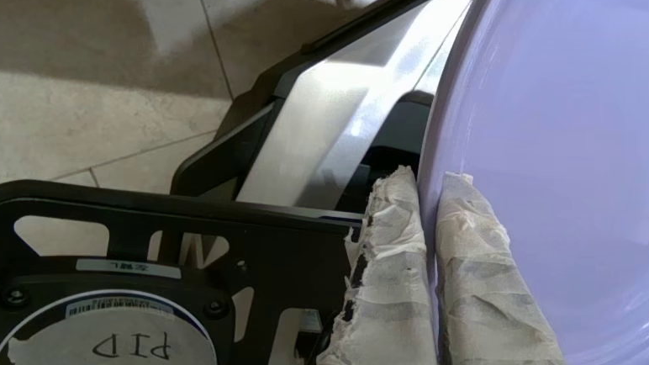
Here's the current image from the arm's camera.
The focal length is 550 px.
1. Pick the nearer of the surface at (148, 279) and the surface at (436, 20).
surface at (148, 279)
2. The surface at (181, 287) — depth, in meters? Leave out the unit.
0.227
3. Can you tell me whether the surface at (620, 50) or the surface at (69, 62) is closer to the camera?
surface at (620, 50)
4. 0.83 m: is the surface at (23, 92) farther than that from the camera?
No.
5. what depth is the surface at (646, 121) at
Answer in meters. Leave out the unit.
0.171
